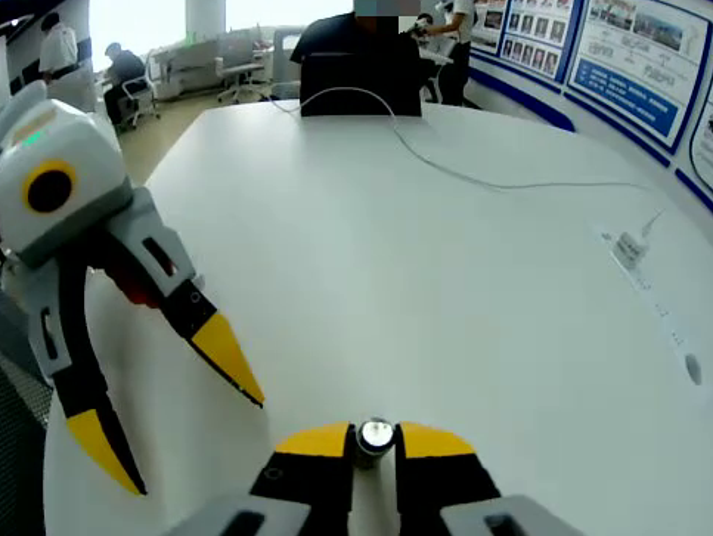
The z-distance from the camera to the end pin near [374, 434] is 106mm.
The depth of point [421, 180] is 354mm.
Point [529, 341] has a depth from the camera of 202mm.
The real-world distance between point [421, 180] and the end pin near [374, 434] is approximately 307mm.
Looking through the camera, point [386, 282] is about 236mm away.
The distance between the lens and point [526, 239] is 289mm.
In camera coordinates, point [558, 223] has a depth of 321mm.
